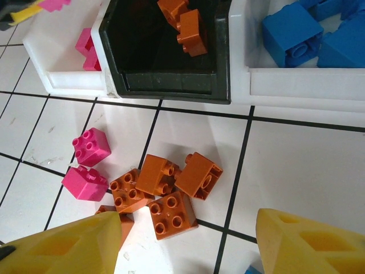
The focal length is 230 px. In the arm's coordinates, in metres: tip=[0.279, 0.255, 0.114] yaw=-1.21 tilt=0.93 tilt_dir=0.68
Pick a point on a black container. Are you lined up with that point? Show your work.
Black container: at (166, 79)
Going straight down, the gripper lands at: (236, 228)
Error right in the picture ≈ -0.041 m
Error up in the picture ≈ 0.126 m
Picture right, in the arm's axes = (cos(yaw), sin(yaw)) = (cos(-1.21), sin(-1.21)) = (0.353, -0.936)
Picture up, in the arm's axes = (-sin(yaw), cos(yaw)) = (0.936, 0.353)
Move = error right × picture right + error up × picture up = -0.041 × (0.353, -0.936) + 0.126 × (0.936, 0.353) = (0.103, 0.083) m
New position = tip + move = (0.279, 0.255) + (0.103, 0.083) = (0.382, 0.338) m
Distance to move = √(0.103² + 0.083²) = 0.132 m
Lined up (within 0.02 m)? 0.132 ≥ 0.02, so no
